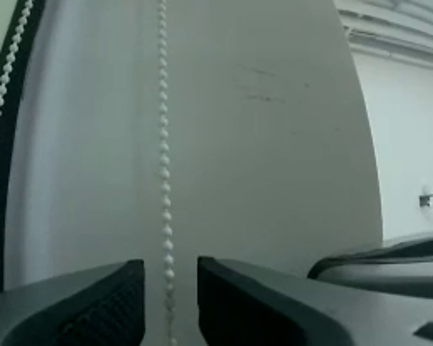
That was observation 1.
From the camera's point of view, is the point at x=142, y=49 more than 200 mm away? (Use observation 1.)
no
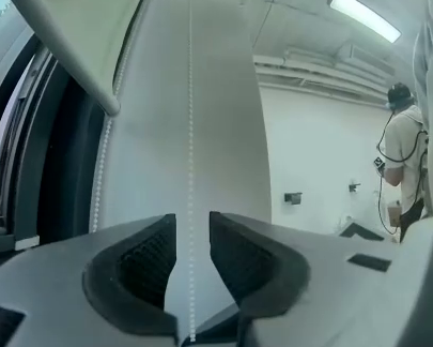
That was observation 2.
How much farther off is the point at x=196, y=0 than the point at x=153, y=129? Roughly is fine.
Something like 35 mm.
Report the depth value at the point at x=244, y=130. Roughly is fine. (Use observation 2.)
224 mm, roughly.
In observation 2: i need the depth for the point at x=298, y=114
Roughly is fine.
Estimated at 1990 mm.
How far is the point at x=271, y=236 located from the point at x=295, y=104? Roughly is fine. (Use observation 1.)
Roughly 79 mm.
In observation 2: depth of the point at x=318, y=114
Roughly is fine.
Its depth is about 2048 mm.
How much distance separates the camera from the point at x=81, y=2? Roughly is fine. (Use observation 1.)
It's roughly 135 mm from the lens.
